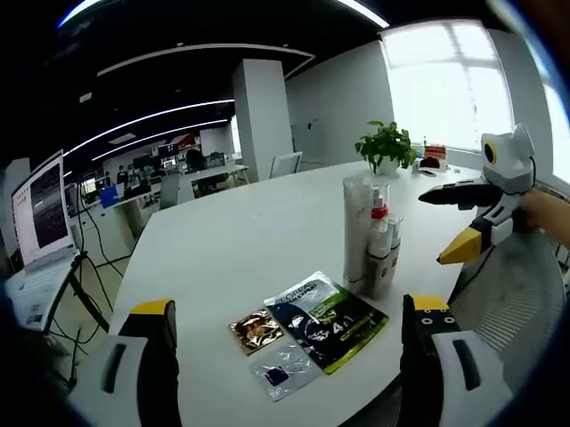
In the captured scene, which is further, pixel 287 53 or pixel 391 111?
pixel 287 53

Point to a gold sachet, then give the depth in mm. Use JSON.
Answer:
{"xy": [255, 329], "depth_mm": 231}

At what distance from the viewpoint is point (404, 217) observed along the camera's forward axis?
0.488 meters

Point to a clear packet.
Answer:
(282, 369)

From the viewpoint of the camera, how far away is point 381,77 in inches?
76.28

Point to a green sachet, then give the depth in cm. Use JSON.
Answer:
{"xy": [328, 321], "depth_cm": 22.7}

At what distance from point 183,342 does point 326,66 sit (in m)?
3.768

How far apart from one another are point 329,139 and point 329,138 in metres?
0.016

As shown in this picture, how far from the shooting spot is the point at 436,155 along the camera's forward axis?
1223 mm

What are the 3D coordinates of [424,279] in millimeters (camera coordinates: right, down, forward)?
(241, 119, 257)

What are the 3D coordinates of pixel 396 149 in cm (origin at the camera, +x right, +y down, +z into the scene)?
(60.8, -35.8, 89.8)

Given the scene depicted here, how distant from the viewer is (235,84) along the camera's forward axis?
105.74 inches

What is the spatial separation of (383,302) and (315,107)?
3.587m

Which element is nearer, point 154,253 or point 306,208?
point 154,253

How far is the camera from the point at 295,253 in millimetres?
411

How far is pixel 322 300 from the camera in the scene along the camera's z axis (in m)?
0.268

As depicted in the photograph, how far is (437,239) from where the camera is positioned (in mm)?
351

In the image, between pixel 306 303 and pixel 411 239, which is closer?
pixel 306 303

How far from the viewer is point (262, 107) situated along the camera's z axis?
2.668 meters

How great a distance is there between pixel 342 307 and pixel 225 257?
11.55 inches
